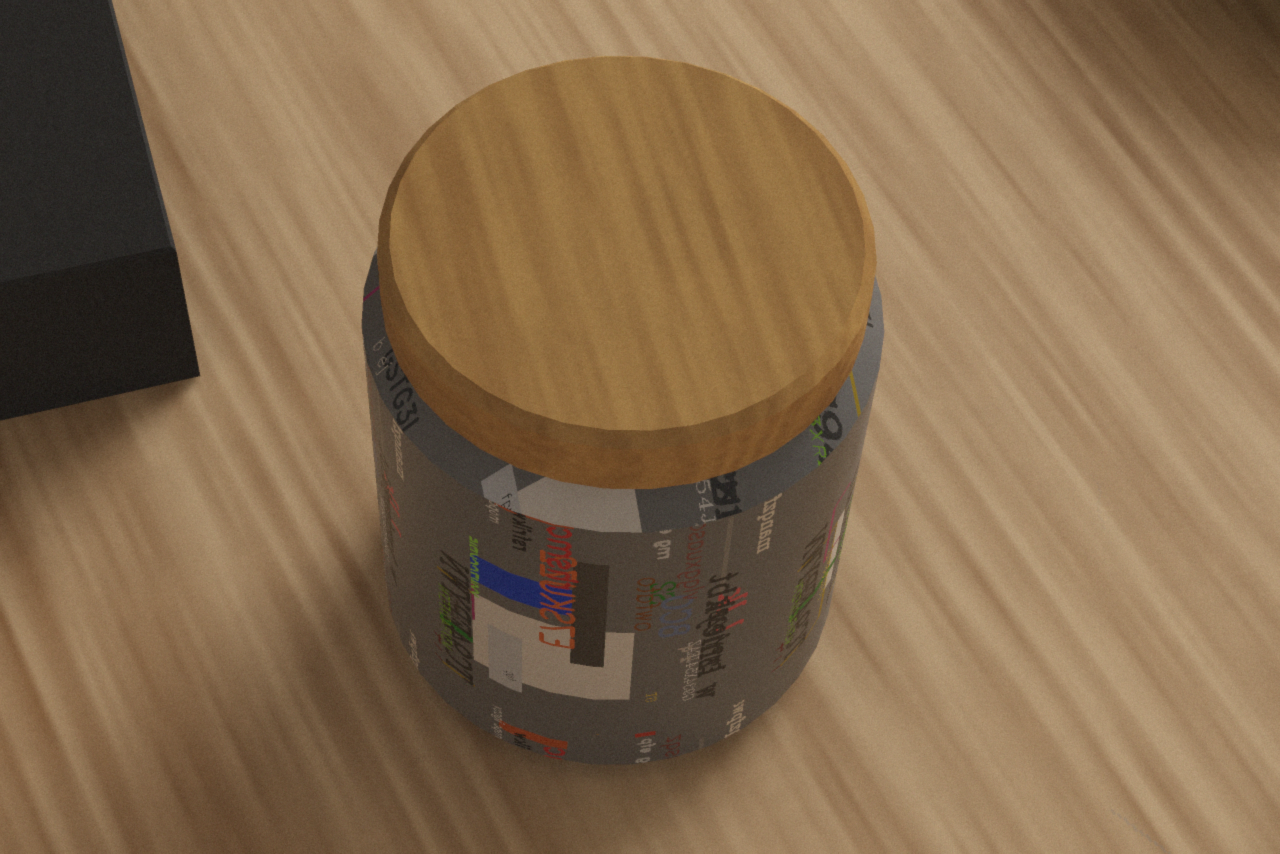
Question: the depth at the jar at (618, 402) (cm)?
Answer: 36.1 centimetres

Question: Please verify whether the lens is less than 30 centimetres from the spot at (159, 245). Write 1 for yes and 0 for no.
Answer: 0

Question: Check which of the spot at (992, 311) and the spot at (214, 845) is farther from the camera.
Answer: the spot at (992, 311)

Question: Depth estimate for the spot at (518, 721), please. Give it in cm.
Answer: 43.1 centimetres

